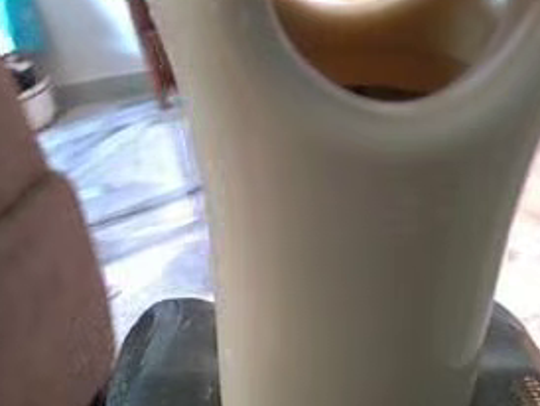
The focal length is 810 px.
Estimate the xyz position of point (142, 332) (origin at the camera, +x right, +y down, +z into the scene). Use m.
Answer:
(-0.015, 0.016, 0.096)

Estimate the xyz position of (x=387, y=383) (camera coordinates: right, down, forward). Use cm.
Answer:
(0.9, 1.3, 5.8)

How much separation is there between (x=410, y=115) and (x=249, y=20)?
0.052 feet

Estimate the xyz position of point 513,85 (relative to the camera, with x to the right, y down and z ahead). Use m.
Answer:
(0.021, -0.010, 0.073)

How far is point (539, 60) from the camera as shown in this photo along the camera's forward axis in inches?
2.88

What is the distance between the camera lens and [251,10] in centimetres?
7.0

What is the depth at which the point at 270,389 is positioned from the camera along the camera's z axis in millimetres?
59

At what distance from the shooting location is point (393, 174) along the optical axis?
6.9 cm

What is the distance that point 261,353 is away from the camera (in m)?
0.058

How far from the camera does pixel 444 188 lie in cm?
7.0

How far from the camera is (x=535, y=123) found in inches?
3.03

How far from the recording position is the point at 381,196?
0.068 m

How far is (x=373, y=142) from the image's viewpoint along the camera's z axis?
68 mm
